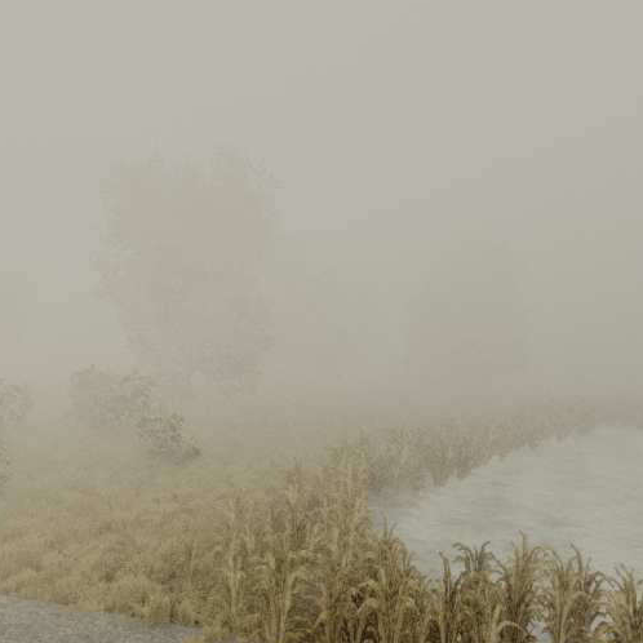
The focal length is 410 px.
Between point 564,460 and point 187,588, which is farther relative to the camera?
point 564,460

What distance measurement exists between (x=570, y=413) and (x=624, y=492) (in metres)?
11.0

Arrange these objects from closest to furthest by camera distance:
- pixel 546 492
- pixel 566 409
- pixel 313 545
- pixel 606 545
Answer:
pixel 313 545 → pixel 606 545 → pixel 546 492 → pixel 566 409

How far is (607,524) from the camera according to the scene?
44.3 ft

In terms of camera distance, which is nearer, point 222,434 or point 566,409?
point 222,434

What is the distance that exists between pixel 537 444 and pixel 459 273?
101 feet

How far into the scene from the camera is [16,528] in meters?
9.32

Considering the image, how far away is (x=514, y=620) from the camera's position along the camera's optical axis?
6301mm

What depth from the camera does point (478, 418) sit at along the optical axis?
93.5ft

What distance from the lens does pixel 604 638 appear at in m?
7.86

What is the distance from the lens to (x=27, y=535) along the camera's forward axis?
9.06 meters

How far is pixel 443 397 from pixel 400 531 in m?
29.8

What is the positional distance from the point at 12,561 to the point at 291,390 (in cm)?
3070

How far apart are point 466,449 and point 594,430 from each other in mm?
18621

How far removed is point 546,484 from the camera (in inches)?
672

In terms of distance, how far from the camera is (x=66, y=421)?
64.4ft

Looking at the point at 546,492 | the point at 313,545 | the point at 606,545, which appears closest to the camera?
the point at 313,545

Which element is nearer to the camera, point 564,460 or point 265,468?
point 265,468

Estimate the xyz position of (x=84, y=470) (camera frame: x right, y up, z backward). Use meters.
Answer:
(-8.19, -5.17, -13.69)
